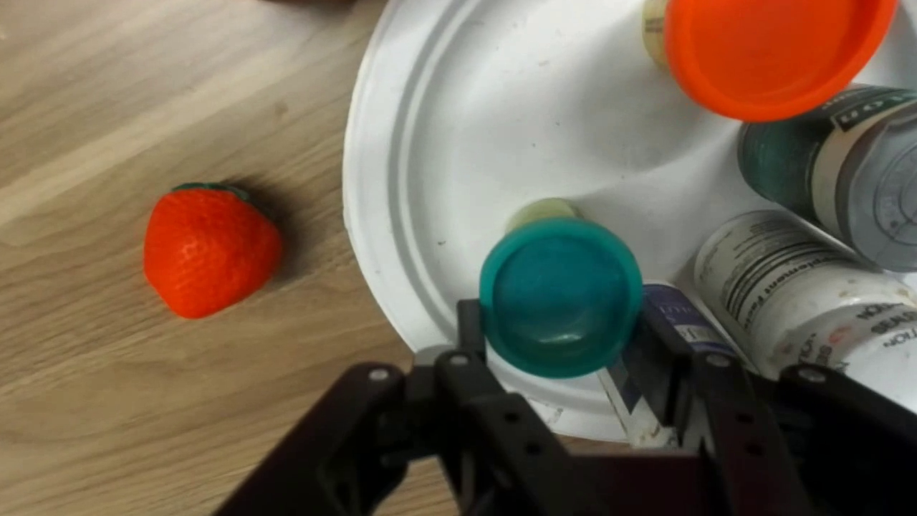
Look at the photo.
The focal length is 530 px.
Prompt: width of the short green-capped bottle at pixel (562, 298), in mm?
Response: about 49 millimeters

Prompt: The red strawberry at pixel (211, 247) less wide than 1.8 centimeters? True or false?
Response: false

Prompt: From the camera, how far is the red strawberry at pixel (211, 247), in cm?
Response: about 17.7 centimeters

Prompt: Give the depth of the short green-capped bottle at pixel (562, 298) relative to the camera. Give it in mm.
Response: about 160 millimeters

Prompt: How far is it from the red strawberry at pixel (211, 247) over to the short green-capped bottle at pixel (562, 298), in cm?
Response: about 11.7 centimeters

